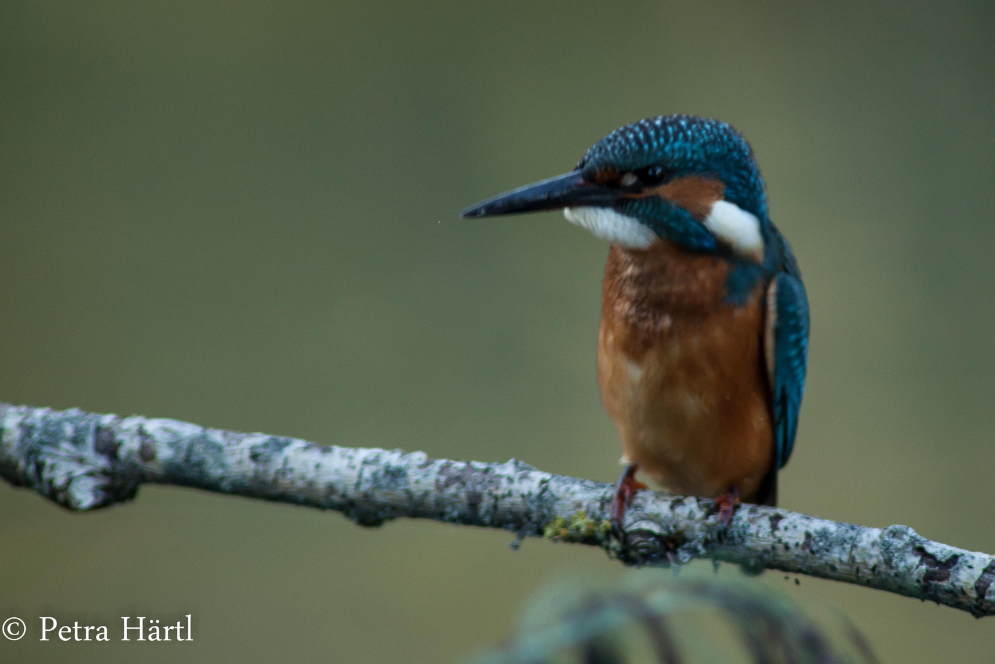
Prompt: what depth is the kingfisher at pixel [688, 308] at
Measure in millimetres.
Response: 334 millimetres

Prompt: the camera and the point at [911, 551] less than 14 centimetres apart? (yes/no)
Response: No

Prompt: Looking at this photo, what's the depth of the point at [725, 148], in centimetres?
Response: 33 centimetres

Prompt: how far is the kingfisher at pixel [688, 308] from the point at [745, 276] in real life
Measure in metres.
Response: 0.02 metres

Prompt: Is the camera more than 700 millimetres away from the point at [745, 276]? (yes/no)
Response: No

